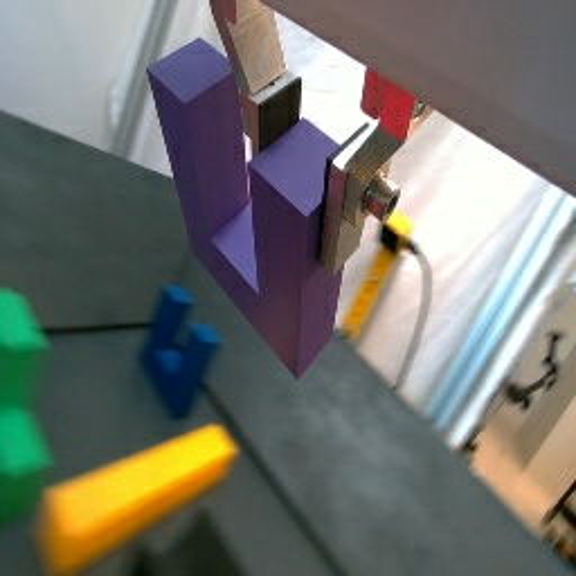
The depth of pixel column 442, row 300 is 59.1cm.
The camera is separated from pixel column 352, row 446 by 50.4cm.
From the lens, pixel column 428, row 340 is about 59.8cm away.
Pixel column 59, row 529 lies at roughly 27.7cm from the camera.
Seen from the camera, pixel column 237, row 199 lies at a depth of 20.1cm.
Weighing pixel column 550, row 401 against pixel column 111, row 482 for camera distance, the nearer is pixel column 111, row 482.
Measured point to point, pixel column 550, row 401 and pixel column 237, row 199 are 389.6cm apart.
